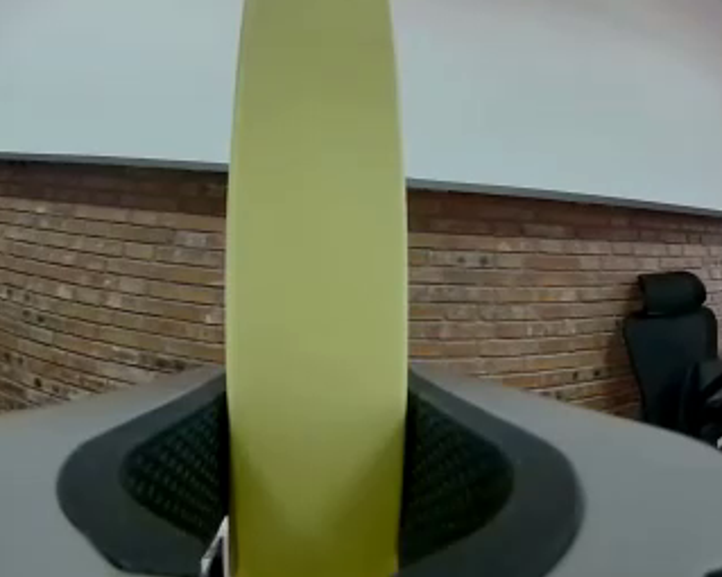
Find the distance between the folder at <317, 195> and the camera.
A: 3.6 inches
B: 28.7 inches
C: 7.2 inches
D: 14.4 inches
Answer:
A: 3.6 inches
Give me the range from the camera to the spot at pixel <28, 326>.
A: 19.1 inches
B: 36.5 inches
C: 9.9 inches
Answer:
B: 36.5 inches
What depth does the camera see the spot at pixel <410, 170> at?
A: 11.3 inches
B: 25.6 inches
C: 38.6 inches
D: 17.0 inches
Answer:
C: 38.6 inches
